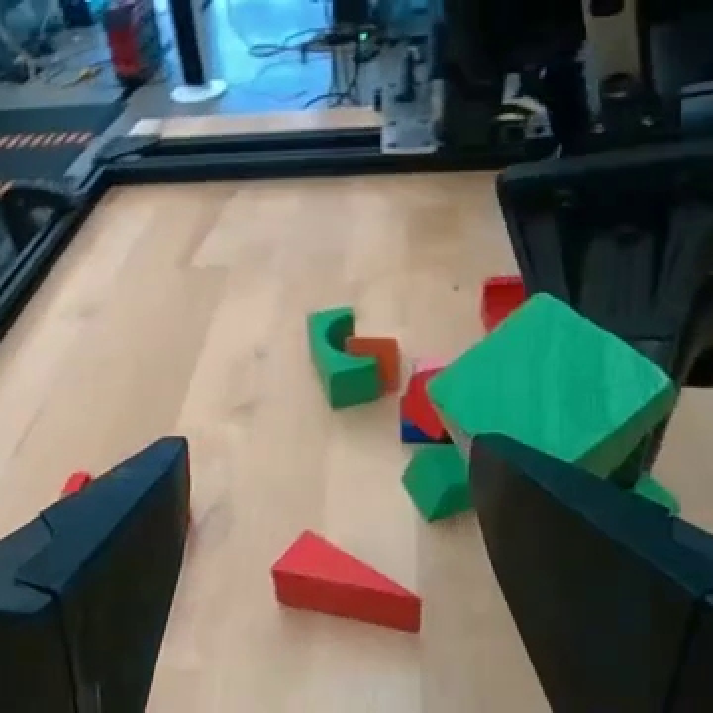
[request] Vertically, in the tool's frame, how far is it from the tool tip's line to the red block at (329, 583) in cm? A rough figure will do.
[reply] A correction of 13 centimeters down.
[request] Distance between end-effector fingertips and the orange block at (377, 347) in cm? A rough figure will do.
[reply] roughly 28 centimeters
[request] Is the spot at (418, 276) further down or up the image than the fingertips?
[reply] In the image, the spot at (418, 276) appears further up.
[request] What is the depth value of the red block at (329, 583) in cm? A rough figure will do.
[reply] Estimated at 27 centimeters.
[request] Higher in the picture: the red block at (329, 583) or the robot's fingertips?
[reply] In the picture, the robot's fingertips appear higher than the red block at (329, 583).
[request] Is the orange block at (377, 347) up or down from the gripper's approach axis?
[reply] It's down.
